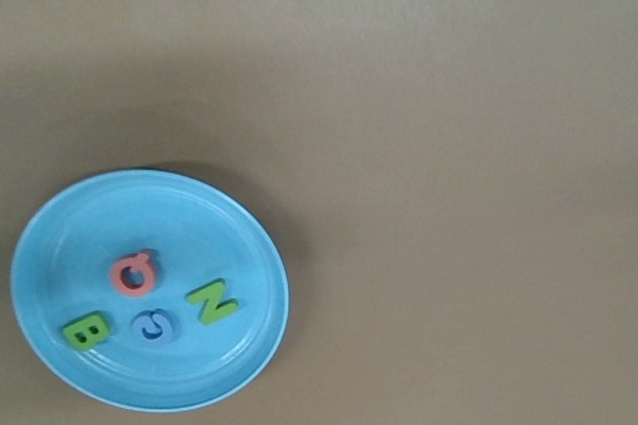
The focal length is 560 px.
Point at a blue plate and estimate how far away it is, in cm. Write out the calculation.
Pixel: (151, 284)
Opposite edges: (12, 291), (287, 291)
Apparent size = 287 − 12 = 275 px
True size ≈ 19.6 cm
Depth = focal length × true size / apparent size = 560 × 19.6 / 275 = 39.9 cm
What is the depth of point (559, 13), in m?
0.389
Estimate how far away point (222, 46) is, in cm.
37.3
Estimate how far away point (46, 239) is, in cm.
39.5
